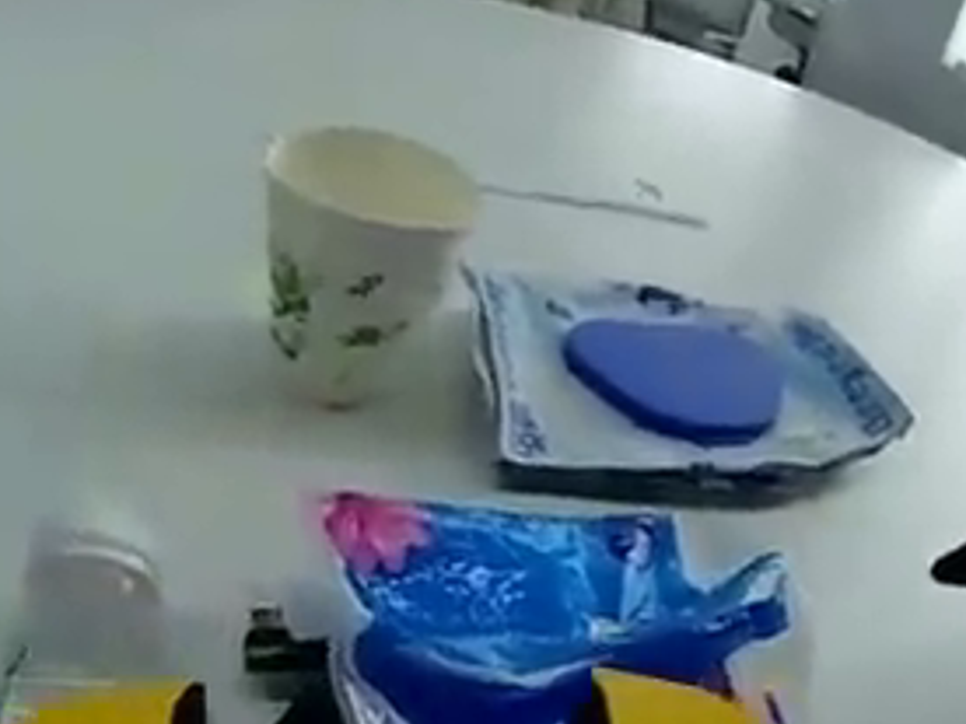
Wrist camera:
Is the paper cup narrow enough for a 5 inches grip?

Yes

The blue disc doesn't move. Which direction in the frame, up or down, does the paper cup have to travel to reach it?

Down

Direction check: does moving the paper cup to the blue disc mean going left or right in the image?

Right

